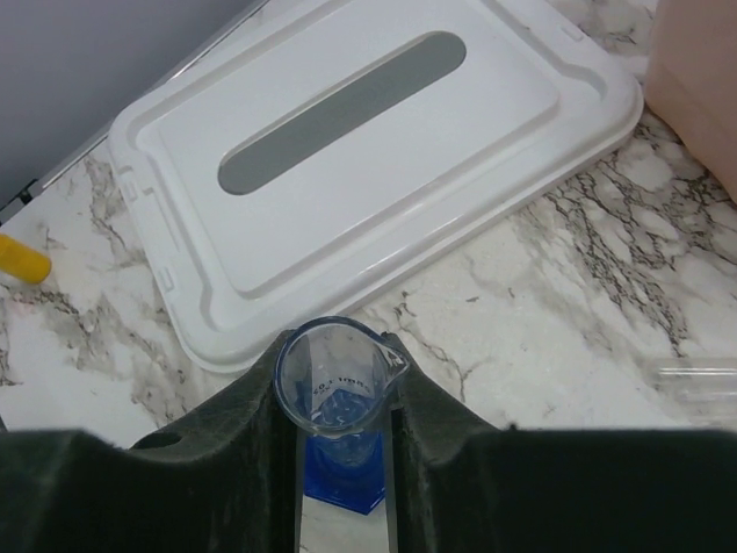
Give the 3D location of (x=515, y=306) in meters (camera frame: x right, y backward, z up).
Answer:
(0.075, -0.257, -0.015)

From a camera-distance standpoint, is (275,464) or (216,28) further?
(216,28)

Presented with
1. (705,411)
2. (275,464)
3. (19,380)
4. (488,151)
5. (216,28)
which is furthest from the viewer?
(216,28)

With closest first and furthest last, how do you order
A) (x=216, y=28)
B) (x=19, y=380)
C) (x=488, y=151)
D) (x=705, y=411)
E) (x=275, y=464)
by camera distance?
(x=275, y=464) < (x=705, y=411) < (x=488, y=151) < (x=19, y=380) < (x=216, y=28)

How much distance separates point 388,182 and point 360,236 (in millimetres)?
34

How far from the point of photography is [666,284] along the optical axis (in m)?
0.246

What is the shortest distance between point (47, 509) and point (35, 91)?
422mm

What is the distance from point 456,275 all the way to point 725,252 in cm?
13.0

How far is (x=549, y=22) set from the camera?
1.002 ft

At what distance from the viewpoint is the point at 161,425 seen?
0.271 metres

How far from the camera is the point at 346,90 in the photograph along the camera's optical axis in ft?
1.021

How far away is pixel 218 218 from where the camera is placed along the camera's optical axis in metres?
0.295

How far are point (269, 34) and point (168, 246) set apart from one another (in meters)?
0.163

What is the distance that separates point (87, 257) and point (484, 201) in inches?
9.94

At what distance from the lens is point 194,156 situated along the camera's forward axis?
0.318 metres

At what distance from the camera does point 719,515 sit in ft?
0.100

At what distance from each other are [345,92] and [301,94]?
0.095 feet

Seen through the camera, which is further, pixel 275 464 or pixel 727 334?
pixel 727 334

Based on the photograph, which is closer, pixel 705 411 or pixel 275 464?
pixel 275 464

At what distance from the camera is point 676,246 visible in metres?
0.252

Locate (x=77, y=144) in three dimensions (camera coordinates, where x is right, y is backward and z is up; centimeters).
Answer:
(-23.8, -40.6, 10.8)

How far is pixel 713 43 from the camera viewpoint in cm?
20.6

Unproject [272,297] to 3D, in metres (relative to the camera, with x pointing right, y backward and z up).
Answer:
(-0.052, -0.273, -0.012)
